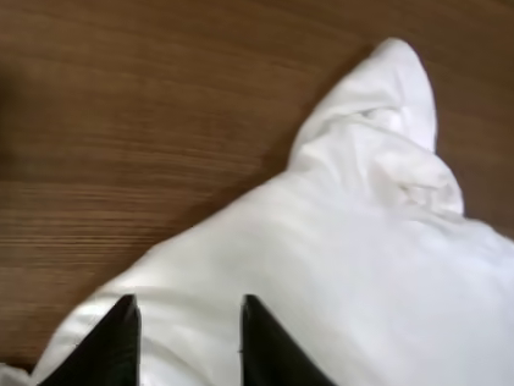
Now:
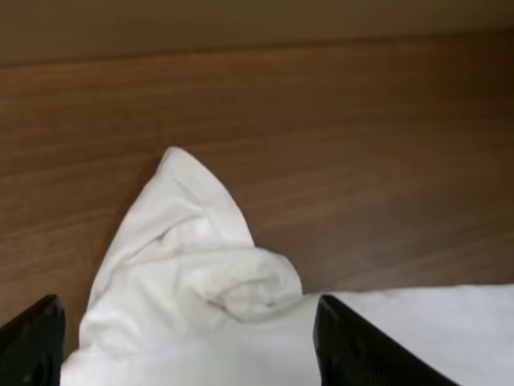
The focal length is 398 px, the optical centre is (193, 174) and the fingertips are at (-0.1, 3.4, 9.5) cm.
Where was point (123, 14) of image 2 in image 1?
out of view
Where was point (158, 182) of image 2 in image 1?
[378, 64]
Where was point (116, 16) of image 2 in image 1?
out of view
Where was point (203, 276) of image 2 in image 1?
[393, 161]
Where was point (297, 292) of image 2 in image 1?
[461, 212]
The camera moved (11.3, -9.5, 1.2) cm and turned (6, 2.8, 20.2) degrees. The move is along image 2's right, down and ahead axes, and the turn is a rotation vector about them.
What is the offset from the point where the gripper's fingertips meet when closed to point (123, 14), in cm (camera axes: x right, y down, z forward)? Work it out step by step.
Same point in image 1: out of view, so can't triangulate
Depth by eye ≈ 30.2 cm
Right of the camera = (x - centre x) × depth / focal length = (123 - 193) × 30.2 / 398 = -5.3 cm
Down from the camera = (y - centre y) × depth / focal length = (14 - 174) × 30.2 / 398 = -12.1 cm
Offset = (right, down, depth) - fingertips = (-5.3, -12.1, 30.2) - (-0.1, 3.4, 9.5) = (-5.2, -15.5, 20.7) cm
Between the fingers? no
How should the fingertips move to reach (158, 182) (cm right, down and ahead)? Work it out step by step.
Same point in image 1: (378, 64)
Lens distortion: small
Corrected for the turn = (378, 64) rotated by (-6, -2.8, -20.2) degrees = (311, 58)
Shift in x = 311 - 158 = 153 px
Pixels from centre = 311 - 193 = 118 px
Depth = (focal length × move right - pixels from centre × move ahead) / shift = (398 × 11.3 - 118 × 1.2) / 153 = (4497.4 - 141.6) / 153 = 4355.8 / 153 = 28.5 cm
Right of the camera = (x - centre x) × depth / focal length = (158 - 193) × 28.5 / 398 = -2.5 cm
Down from the camera = (y - centre y) × depth / focal length = (182 - 174) × 28.5 / 398 = 0.6 cm
Offset = (right, down, depth) - fingertips = (-2.5, 0.6, 28.5) - (-0.1, 3.4, 9.5) = (-2.4, -2.8, 19.0) cm
Between the fingers? no
